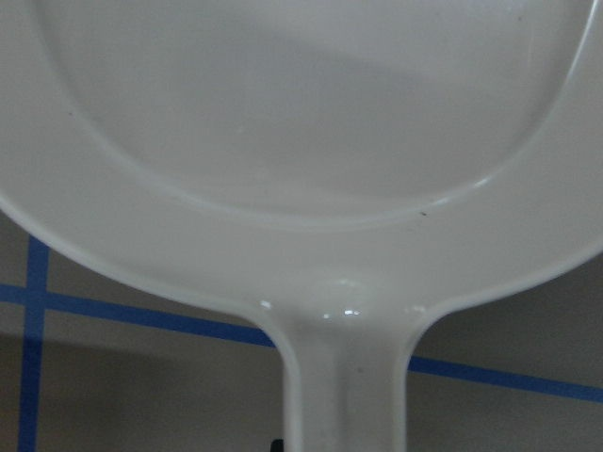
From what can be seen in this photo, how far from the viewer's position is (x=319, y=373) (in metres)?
0.115

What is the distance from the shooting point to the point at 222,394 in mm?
258

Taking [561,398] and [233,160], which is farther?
[561,398]

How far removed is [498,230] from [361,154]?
51 millimetres

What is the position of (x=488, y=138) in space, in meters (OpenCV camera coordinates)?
(0.066, -0.032, 0.154)

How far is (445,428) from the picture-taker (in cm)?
27.9

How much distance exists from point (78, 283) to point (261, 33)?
16.4 centimetres

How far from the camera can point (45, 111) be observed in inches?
5.15

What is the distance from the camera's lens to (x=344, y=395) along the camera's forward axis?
11.4 cm

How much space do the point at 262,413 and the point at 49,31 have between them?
22.2cm

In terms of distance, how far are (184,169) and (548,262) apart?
0.118 metres

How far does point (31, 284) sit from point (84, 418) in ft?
0.282

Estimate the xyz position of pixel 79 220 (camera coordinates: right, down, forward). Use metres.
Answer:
(-0.060, -0.002, 0.119)

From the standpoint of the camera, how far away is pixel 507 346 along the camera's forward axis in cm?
26.6

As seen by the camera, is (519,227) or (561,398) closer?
(519,227)

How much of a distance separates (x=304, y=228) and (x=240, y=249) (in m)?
0.024

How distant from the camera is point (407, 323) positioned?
5.15 inches

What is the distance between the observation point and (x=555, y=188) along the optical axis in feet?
0.446

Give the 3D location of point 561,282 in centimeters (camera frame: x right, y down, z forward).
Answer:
(15.2, 3.2, 25.7)

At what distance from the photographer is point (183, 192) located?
0.147 metres
